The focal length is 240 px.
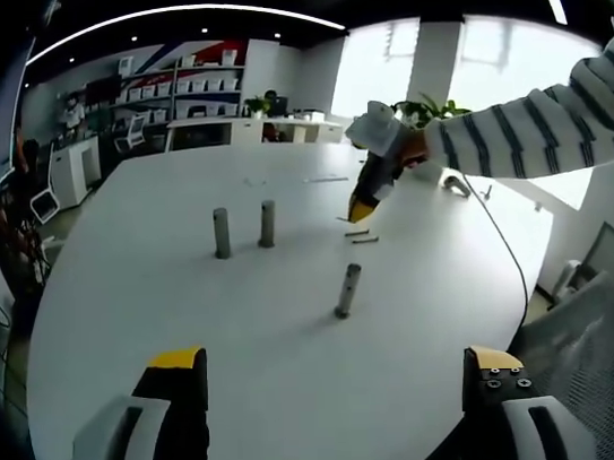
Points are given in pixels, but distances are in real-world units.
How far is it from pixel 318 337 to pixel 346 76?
4525mm

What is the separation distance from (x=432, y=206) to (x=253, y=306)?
1.835ft

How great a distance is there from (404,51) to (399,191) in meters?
3.267

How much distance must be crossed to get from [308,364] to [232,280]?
13.8cm

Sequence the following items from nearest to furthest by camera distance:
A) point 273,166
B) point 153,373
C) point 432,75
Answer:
point 153,373 < point 273,166 < point 432,75

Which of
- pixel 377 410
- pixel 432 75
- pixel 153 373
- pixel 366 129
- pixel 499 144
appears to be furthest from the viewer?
pixel 432 75

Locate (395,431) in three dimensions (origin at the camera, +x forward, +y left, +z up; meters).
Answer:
(0.131, -0.066, -0.160)

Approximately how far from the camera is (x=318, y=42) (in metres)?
4.114

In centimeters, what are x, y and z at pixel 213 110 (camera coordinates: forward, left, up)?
(435.1, 202.1, 253.6)

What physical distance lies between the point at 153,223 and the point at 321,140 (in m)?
3.142

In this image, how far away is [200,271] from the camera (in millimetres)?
282

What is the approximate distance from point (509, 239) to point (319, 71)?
505.3 centimetres

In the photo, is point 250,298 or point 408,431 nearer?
point 408,431

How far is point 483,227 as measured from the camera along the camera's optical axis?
527mm

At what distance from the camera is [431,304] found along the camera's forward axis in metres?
0.266

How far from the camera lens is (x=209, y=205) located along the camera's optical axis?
1.487ft

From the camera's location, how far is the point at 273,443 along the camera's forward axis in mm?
122

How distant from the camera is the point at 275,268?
0.305m

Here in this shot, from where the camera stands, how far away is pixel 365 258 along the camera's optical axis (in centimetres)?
34.5

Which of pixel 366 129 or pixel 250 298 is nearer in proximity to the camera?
pixel 250 298

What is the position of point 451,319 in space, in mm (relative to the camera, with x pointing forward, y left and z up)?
(244, -178, -110)

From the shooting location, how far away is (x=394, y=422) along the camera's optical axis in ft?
0.455
